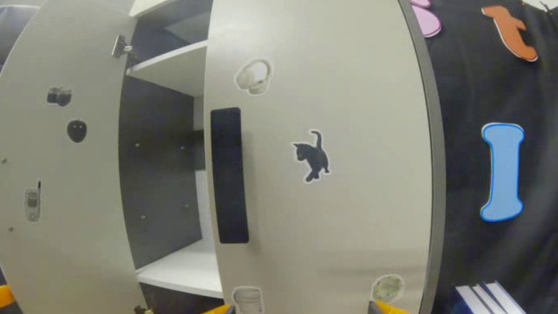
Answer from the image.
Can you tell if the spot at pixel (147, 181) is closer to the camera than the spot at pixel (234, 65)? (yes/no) No.
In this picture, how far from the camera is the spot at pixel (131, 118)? The camera is 46.4 centimeters from the spot at pixel (131, 118).
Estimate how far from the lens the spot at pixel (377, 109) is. Its depth is about 29.1 centimeters.
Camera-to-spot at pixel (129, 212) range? Around 44.0 centimeters.
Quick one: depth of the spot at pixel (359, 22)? Around 30.1 centimeters.
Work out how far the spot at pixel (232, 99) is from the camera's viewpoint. Maybe 31.7 centimeters.
